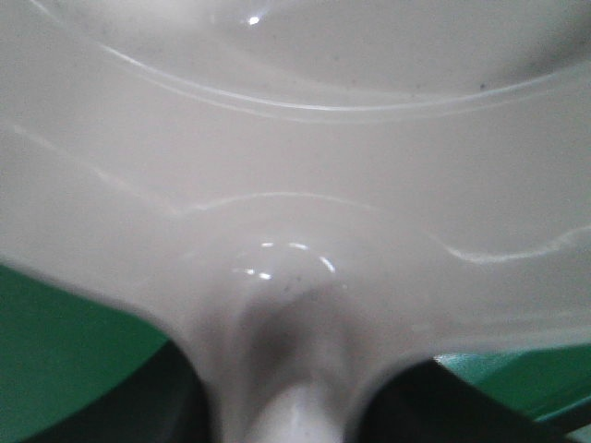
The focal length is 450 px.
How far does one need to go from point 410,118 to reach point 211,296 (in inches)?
2.64

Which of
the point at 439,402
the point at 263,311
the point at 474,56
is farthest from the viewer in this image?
the point at 474,56

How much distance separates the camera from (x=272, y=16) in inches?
4.55

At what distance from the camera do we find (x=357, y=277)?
98 mm

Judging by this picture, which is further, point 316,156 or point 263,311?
point 316,156

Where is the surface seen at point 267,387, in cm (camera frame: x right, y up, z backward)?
(-0.3, -3.5, -8.7)

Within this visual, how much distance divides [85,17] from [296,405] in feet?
0.338

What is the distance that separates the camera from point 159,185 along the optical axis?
0.108 m

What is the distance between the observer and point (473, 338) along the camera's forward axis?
0.146m

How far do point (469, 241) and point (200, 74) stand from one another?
0.078m

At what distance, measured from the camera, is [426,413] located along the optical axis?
0.065m

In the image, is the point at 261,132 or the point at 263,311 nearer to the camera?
the point at 263,311

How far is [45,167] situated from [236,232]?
47mm

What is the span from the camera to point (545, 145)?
112 mm

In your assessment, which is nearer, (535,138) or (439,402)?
(439,402)

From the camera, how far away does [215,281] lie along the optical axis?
0.316 ft

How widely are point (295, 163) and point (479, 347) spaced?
10.8 cm

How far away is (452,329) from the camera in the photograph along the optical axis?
0.109m

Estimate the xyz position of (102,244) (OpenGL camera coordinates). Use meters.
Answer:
(-0.040, -0.010, -0.103)

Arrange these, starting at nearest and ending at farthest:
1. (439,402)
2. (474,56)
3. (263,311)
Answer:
(439,402)
(263,311)
(474,56)

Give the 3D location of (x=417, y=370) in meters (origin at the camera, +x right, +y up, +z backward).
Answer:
(0.023, -0.029, -0.078)

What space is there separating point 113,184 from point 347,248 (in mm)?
56

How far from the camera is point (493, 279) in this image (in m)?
0.096
